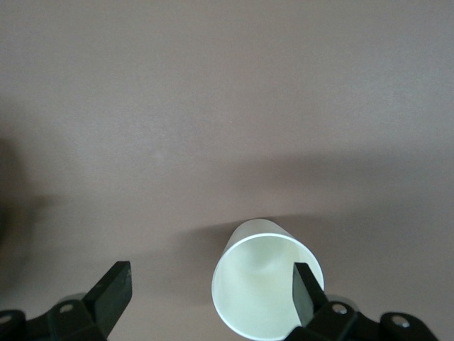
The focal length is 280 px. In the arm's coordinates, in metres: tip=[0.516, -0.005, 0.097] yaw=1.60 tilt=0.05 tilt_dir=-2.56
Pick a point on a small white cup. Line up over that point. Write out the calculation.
Small white cup: pixel (252, 277)
Going straight down, the gripper lands at: (221, 232)
Error right in the picture ≈ 0.029 m
Error up in the picture ≈ -0.039 m
Picture right, in the arm's axes = (cos(yaw), sin(yaw)) = (cos(1.60), sin(1.60)) = (-0.029, 1.000)
Picture up, in the arm's axes = (-sin(yaw), cos(yaw)) = (-1.000, -0.029)
Move = error right × picture right + error up × picture up = 0.029 × (-0.029, 1.000) + (-0.039) × (-1.000, -0.029) = (0.038, 0.030) m
Target = tip + move = (0.516, -0.005) + (0.038, 0.030) = (0.554, 0.025) m
Distance to move = √(0.038² + 0.030²) = 0.048 m
Lined up before moving (within 0.02 m)? 0.048 ≥ 0.02, so no
